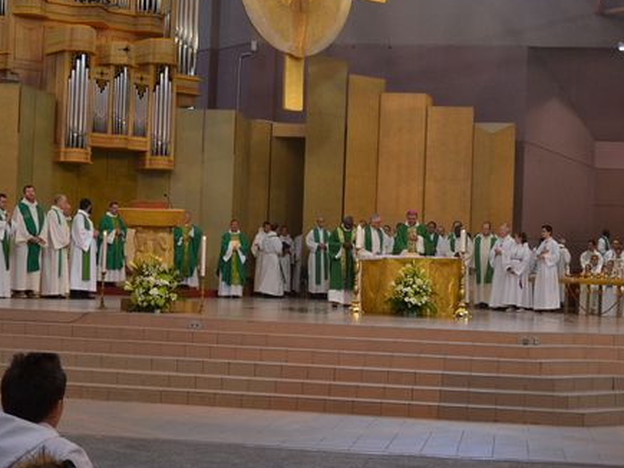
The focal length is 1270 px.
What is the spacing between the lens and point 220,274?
20.8m

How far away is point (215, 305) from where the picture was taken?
17.8m

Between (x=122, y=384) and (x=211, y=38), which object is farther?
(x=211, y=38)

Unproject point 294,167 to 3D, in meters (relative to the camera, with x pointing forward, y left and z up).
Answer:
(22.41, 0.31, 1.18)

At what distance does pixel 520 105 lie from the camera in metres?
23.5

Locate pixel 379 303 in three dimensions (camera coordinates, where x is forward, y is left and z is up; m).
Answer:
(16.13, -0.85, -0.88)

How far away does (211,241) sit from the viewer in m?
21.1

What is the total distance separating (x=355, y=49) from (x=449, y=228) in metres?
4.45

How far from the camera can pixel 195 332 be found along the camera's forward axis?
43.4 ft

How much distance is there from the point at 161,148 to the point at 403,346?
8.64m

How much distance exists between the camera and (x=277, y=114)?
2342cm

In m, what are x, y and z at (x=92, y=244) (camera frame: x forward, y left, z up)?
(18.56, 3.22, -0.16)

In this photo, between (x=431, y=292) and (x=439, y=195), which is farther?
(x=439, y=195)

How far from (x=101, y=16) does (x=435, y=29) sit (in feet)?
22.6

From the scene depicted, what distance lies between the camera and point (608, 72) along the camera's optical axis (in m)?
24.0

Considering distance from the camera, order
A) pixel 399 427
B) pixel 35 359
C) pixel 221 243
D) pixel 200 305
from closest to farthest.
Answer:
pixel 35 359 < pixel 399 427 < pixel 200 305 < pixel 221 243

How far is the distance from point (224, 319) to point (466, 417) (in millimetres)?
3276

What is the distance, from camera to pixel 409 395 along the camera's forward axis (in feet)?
39.1

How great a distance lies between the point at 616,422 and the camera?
1181 cm

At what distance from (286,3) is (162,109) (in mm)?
3597

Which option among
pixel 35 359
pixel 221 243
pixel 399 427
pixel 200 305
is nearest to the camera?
pixel 35 359

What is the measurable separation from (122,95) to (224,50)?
4567mm

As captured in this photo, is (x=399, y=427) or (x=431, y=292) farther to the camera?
(x=431, y=292)
